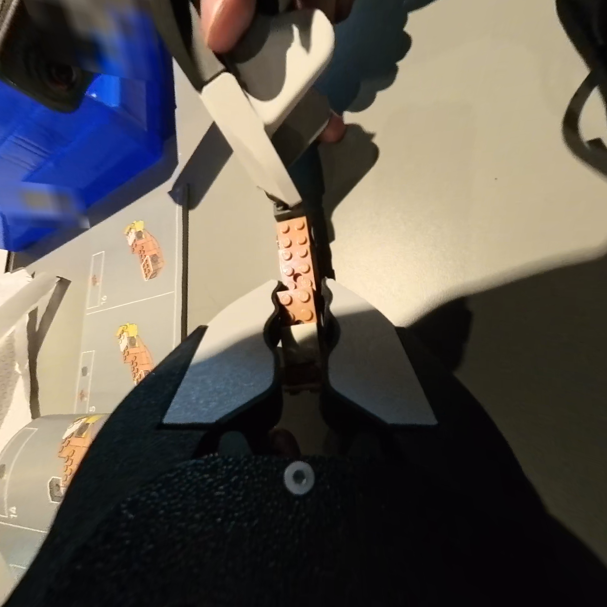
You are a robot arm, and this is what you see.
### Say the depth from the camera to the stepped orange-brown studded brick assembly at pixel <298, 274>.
12.7 cm

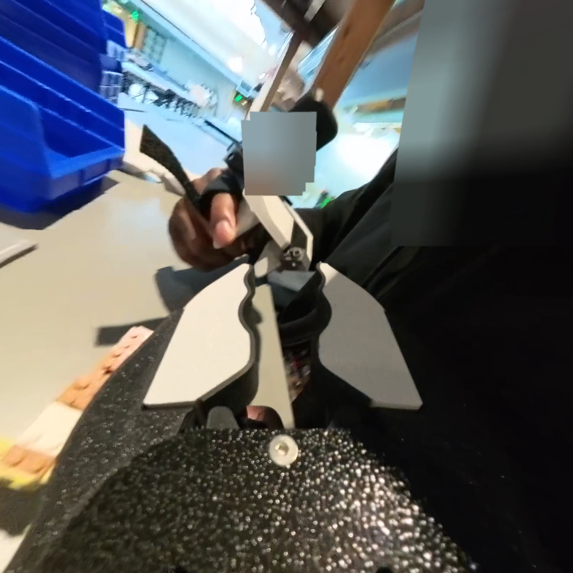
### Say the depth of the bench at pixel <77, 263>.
22.4 cm

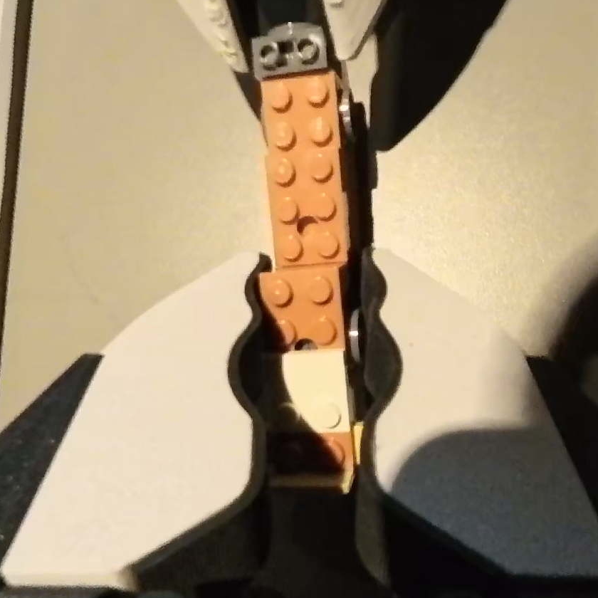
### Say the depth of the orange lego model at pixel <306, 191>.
12.4 cm

